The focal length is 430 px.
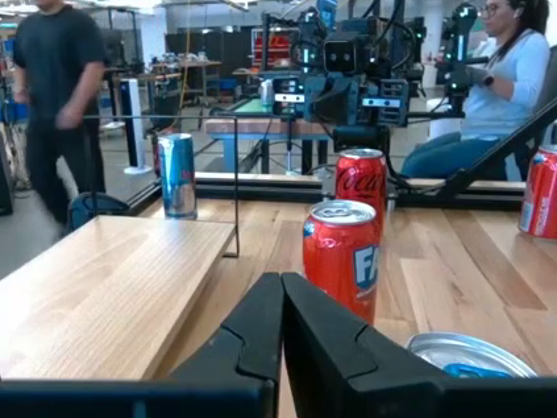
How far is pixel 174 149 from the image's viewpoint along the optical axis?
623mm

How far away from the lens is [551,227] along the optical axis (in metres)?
0.594

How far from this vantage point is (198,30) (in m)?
4.228

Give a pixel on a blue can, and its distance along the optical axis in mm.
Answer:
[177, 176], 637 mm

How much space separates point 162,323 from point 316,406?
0.286m

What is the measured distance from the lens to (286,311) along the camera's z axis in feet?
0.287

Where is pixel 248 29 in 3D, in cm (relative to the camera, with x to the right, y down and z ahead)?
(-30.8, -176.8, 423.4)

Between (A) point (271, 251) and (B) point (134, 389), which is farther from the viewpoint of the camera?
(A) point (271, 251)

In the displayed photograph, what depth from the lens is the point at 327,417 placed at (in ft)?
0.226

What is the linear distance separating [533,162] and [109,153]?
16.222ft

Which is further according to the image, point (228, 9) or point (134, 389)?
point (228, 9)

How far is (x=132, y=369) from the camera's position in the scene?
282mm

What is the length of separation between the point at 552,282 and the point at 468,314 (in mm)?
134

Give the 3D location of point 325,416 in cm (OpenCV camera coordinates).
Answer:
(0.8, 3.4, 7.0)

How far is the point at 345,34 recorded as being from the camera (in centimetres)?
57.5

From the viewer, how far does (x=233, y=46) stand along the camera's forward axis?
4277 mm

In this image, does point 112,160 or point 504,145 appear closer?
point 504,145

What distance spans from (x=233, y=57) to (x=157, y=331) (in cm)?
431.5

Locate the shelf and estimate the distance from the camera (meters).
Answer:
(98, 294), 0.376 meters

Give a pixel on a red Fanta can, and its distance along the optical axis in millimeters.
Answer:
[343, 257], 338 millimeters
